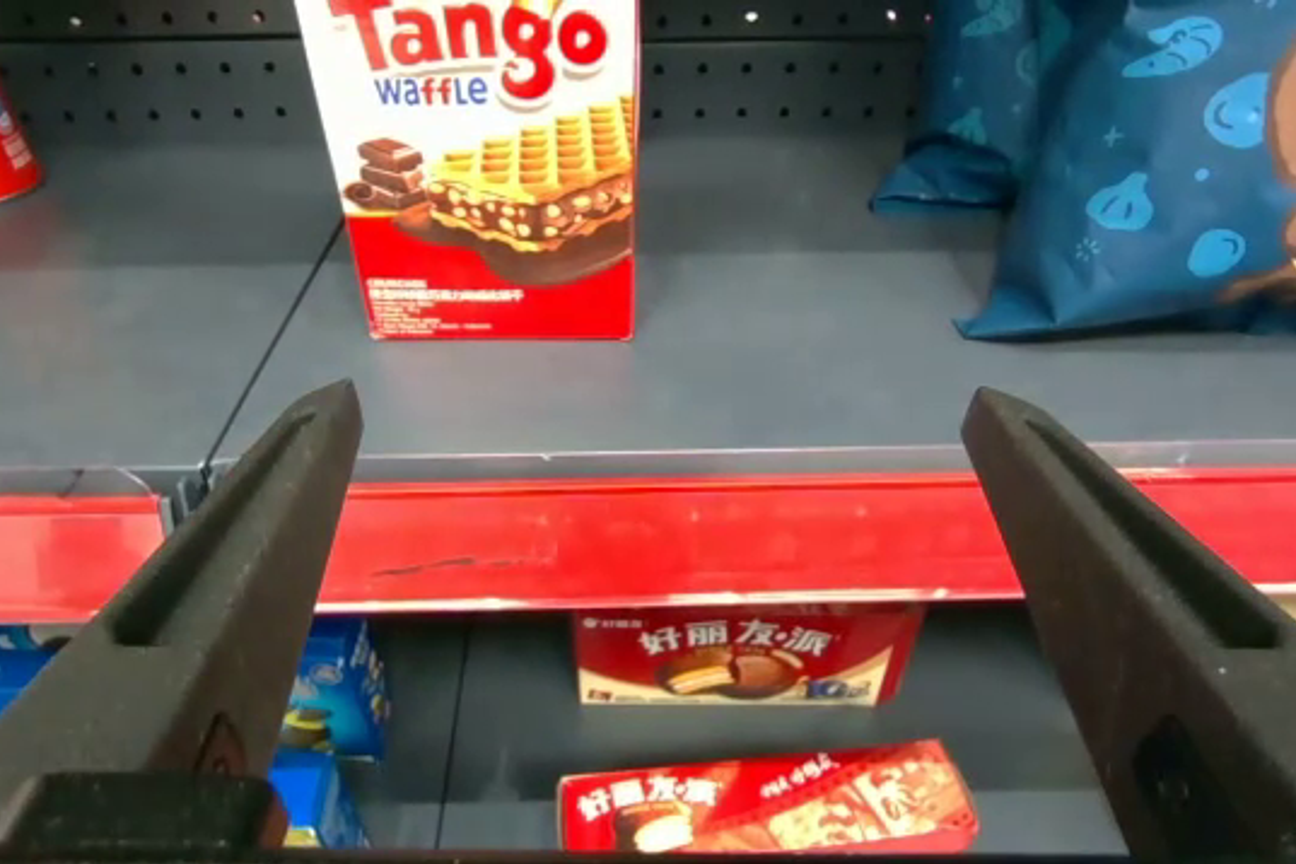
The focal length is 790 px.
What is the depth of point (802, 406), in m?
0.274
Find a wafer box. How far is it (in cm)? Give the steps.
Location: (870, 800)
Opposite edges: (558, 797), (971, 797)
Apparent span = 971 - 558 = 413 px
Physical span ≈ 26.5 cm
Distance = focal length * physical span / apparent span = 790 * 26.5 / 413 = 50.7 cm
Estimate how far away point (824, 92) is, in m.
0.497
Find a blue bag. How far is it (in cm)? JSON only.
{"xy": [1198, 225], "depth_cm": 26.7}
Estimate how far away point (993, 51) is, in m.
0.366
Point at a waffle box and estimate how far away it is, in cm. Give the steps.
Location: (474, 92)
Opposite edges: (334, 170), (633, 170)
Apparent span = 633 - 334 = 299 px
Physical span ≈ 11.0 cm
Distance = focal length * physical span / apparent span = 790 * 11.0 / 299 = 29.1 cm
